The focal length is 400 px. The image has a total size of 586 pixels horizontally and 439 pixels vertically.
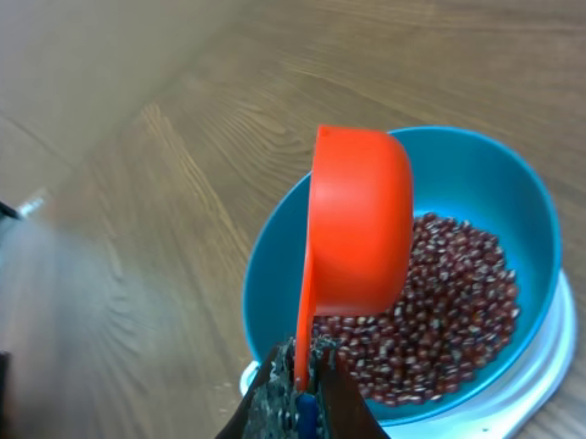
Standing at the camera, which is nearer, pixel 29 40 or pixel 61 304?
pixel 61 304

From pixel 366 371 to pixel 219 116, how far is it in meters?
0.516

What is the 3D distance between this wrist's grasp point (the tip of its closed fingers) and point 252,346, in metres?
0.120

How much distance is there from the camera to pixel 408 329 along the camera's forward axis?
0.221 metres

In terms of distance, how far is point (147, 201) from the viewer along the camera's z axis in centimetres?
60.5

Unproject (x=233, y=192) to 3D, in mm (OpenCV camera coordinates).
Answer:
(-73, -34, 495)

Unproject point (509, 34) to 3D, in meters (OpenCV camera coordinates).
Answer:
(0.223, -0.190, 0.393)

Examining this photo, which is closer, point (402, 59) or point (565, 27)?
point (565, 27)

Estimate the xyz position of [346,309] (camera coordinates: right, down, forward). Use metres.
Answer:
(0.016, 0.027, 0.119)

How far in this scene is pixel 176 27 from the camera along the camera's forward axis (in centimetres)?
80.6

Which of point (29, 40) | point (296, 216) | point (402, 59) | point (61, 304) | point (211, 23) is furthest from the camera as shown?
point (211, 23)

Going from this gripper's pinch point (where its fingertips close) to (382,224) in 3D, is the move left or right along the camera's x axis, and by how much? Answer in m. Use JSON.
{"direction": "right", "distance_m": 0.020}

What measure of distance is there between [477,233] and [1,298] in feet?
2.494

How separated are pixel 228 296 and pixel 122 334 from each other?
147mm

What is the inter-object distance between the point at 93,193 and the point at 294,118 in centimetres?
43.4

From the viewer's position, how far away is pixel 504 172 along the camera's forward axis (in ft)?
0.665

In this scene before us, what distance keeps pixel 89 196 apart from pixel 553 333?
74.4cm

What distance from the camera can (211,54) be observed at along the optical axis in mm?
836

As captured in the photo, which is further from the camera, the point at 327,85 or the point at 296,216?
the point at 327,85

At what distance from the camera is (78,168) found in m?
0.860

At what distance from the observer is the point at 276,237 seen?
26.2cm

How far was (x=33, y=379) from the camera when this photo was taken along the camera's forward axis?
49.6 cm

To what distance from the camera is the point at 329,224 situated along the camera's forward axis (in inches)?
4.33

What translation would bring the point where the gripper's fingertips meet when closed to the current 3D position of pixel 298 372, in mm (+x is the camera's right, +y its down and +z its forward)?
(-4, -5, -20)

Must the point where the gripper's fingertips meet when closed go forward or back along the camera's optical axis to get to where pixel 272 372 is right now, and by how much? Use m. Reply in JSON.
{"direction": "back", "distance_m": 0.020}

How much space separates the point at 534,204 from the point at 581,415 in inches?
4.64

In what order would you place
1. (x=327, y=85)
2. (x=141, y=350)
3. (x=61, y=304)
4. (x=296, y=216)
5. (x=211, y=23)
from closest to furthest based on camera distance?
(x=296, y=216), (x=141, y=350), (x=327, y=85), (x=61, y=304), (x=211, y=23)
